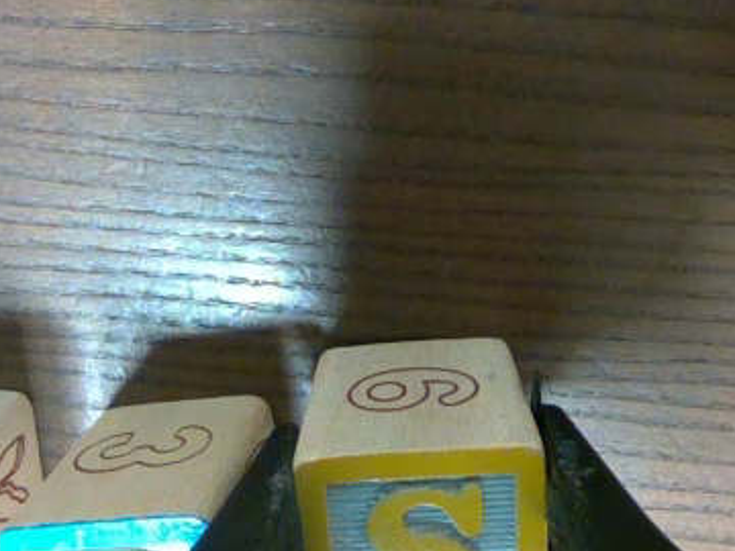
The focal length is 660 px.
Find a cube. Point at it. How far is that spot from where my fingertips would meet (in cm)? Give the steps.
Where the fingertips would meet: at (400, 476), depth ≈ 9.5 cm
Cube: at (419, 452), depth ≈ 7.9 cm
Forward = object depth - fingertip depth = 7.9 - 9.5 = -1.6 cm
Right of the fingertips ≈ 0.2 cm
Down from the fingertips ≈ -0.9 cm
Total distance = sqrt(forward^2 + right^2 + down^2) = sqrt((-1.6)^2 + 0.2^2 + (-0.9)^2) = 1.8 cm
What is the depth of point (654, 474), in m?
0.110
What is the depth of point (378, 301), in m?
0.104
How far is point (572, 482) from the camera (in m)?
0.072
